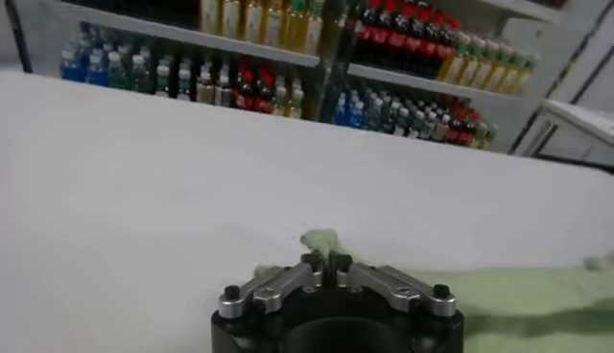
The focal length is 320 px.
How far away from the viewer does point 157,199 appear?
1.056 ft

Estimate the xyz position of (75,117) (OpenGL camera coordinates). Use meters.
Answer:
(-0.289, 0.080, -0.391)

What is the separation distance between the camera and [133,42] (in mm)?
1179

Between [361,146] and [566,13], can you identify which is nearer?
[361,146]

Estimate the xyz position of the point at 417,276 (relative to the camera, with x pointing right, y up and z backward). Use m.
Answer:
(0.115, -0.099, -0.328)

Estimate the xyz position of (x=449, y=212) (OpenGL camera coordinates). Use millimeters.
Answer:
(199, -43, -441)

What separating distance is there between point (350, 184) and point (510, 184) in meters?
0.331

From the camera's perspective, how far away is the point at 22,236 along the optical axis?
0.831 feet

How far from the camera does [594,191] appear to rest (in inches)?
25.13

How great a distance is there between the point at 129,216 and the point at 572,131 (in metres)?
1.510

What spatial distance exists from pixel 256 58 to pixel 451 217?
1105mm

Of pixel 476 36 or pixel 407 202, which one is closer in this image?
pixel 407 202

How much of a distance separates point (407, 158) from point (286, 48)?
2.651 feet

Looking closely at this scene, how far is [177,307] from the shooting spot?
0.240 m

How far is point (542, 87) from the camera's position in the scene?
136.6 cm

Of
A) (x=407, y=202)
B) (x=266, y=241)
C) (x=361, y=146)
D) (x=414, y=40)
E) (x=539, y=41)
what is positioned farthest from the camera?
(x=539, y=41)

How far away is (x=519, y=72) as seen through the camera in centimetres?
137.4

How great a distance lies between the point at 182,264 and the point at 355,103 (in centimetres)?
119.5

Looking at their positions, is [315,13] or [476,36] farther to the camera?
[476,36]

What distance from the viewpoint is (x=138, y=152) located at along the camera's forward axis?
14.59 inches

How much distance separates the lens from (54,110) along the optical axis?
39.0 centimetres

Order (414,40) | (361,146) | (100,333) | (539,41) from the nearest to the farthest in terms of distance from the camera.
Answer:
(100,333) < (361,146) < (414,40) < (539,41)

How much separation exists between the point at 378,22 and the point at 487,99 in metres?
0.623
